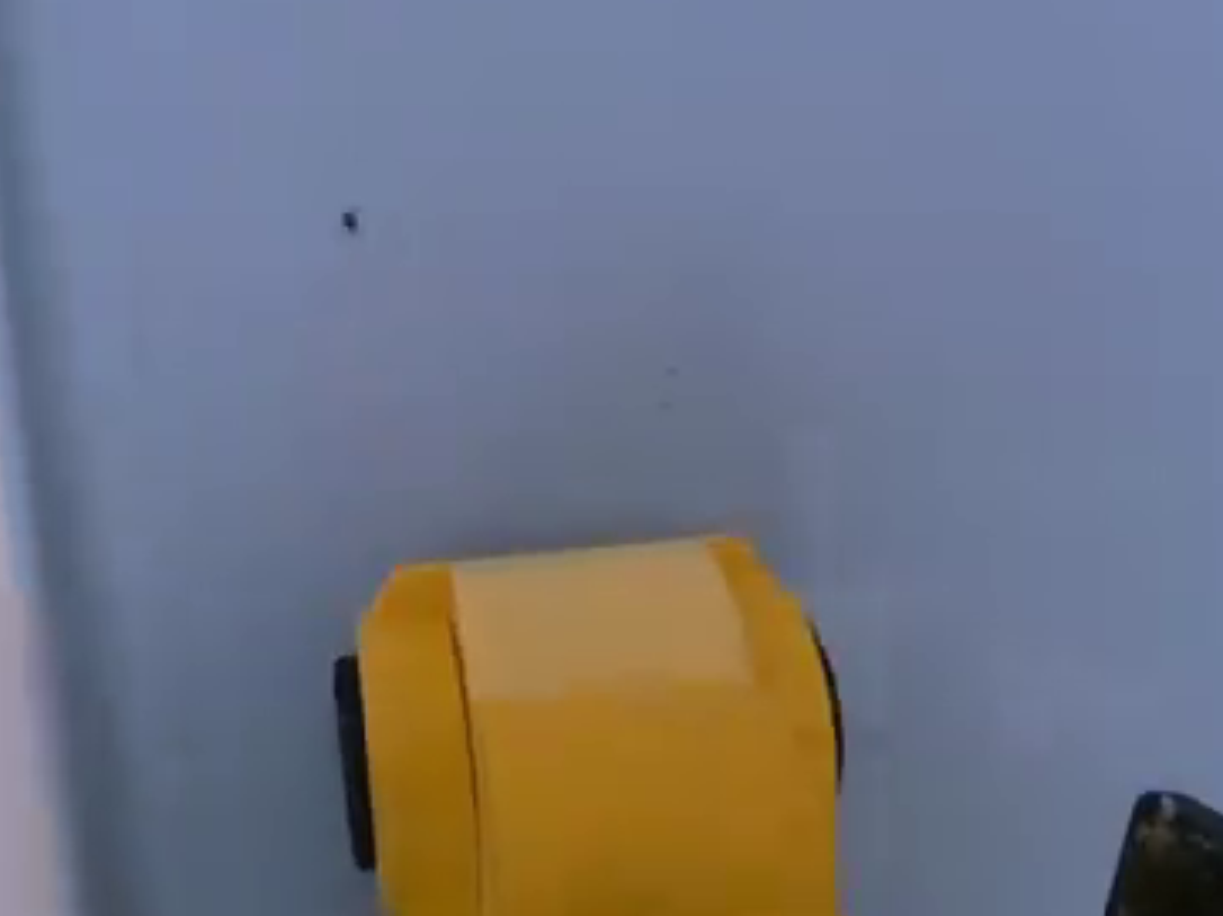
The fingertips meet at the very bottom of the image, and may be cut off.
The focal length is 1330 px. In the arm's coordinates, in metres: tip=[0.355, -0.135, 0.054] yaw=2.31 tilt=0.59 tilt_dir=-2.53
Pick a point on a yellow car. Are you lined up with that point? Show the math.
Yellow car: pixel (640, 863)
Spot straight below the gripper: (437, 786)
Gap right in the picture ≈ 0.019 m
Gap up in the picture ≈ -0.006 m
Picture right, in the arm's axes = (cos(yaw), sin(yaw)) = (cos(2.31), sin(2.31)) = (-0.674, 0.739)
Picture up, in the arm's axes = (-sin(yaw), cos(yaw)) = (-0.739, -0.674)
Move = gap right × picture right + gap up × picture up = 0.019 × (-0.674, 0.739) + (-0.006) × (-0.739, -0.674) = (-0.008, 0.018) m
Goal = tip + move = (0.355, -0.135) + (-0.008, 0.018) = (0.347, -0.117) m
Distance to move = √((-0.008)² + 0.018²) = 0.01970 m
Lined up (within 0.02 m)? 0.01970 < 0.02, so yes
